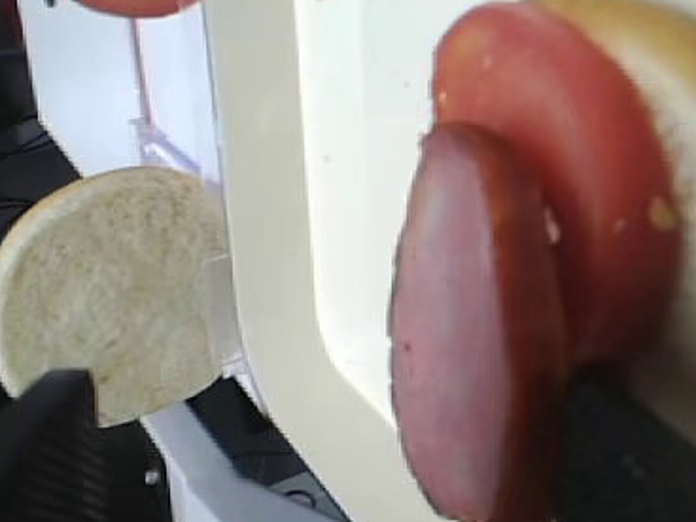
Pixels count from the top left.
Query: Judging from the image, how far is the spot at (x=458, y=146) from the tray at (x=271, y=140)?
Options: 23.2 cm | 37.0 cm | 14.6 cm
Result: 14.6 cm
Query: Depth comparison between the spot at (x=458, y=146) and the spot at (x=127, y=286): which is farther?
Options: the spot at (x=458, y=146) | the spot at (x=127, y=286)
Result: the spot at (x=127, y=286)
Query: Could you check if the tray at (x=271, y=140) is closer to the camera than 35 cm?
Options: No | Yes
Result: Yes
Query: What is the distance between the spot at (x=297, y=337) and the spot at (x=127, y=286), measured point to point?
Options: 14.3 cm | 9.4 cm | 6.2 cm
Result: 6.2 cm
Query: Please compute the straight-line distance between the spot at (x=681, y=377) and the spot at (x=42, y=303).
Options: 22.2 cm | 15.3 cm | 32.2 cm
Result: 22.2 cm
Query: Which is nearest the camera out of the spot at (x=42, y=303) and the spot at (x=681, y=377)?
Options: the spot at (x=42, y=303) | the spot at (x=681, y=377)
Result: the spot at (x=681, y=377)
Query: When you look at this photo, can you tell me which of the two, the spot at (x=297, y=337) or the spot at (x=541, y=316), is positioned farther away from the camera that took it?
Options: the spot at (x=297, y=337) | the spot at (x=541, y=316)
Result: the spot at (x=297, y=337)
